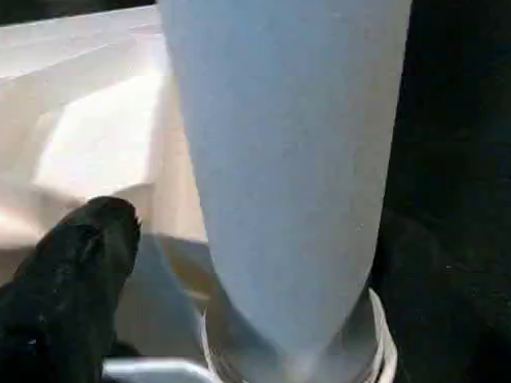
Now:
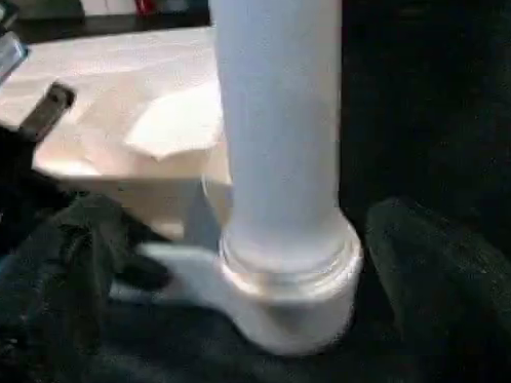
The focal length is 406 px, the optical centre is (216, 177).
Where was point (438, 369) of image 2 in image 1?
on the gripper
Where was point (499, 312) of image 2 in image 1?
on the gripper
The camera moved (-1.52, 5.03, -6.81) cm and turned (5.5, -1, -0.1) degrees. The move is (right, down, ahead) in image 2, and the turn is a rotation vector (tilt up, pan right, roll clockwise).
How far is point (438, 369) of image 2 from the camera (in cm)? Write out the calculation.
In image 1: it moves with the camera, so can't triangulate
Depth ≈ 7.8 cm
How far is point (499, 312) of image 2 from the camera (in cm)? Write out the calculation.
In image 1: it moves with the camera, so can't triangulate
Depth ≈ 6.4 cm
